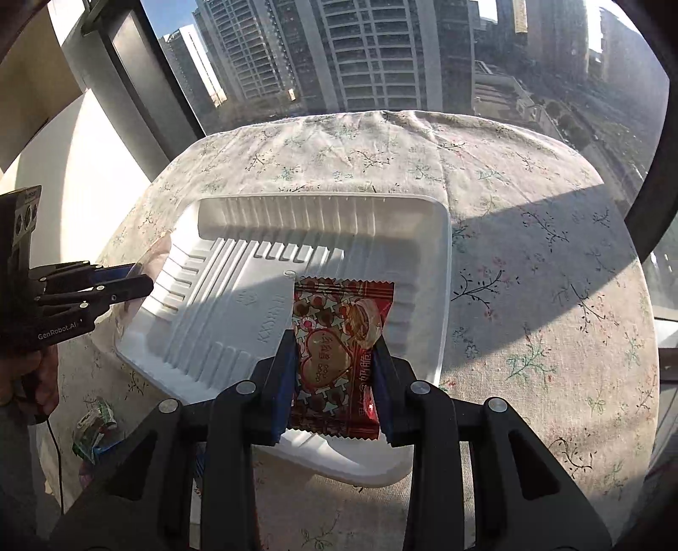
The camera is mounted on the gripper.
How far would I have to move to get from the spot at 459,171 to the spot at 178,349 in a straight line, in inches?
roughly 12.9 inches

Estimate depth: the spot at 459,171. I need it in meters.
roughly 0.244 meters

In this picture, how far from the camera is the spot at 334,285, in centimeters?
roughly 11.1 centimeters

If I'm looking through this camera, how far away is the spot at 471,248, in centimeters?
roughly 19.0 centimeters

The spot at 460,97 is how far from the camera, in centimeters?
roughly 32.5 centimeters

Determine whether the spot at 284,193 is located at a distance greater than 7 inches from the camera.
yes

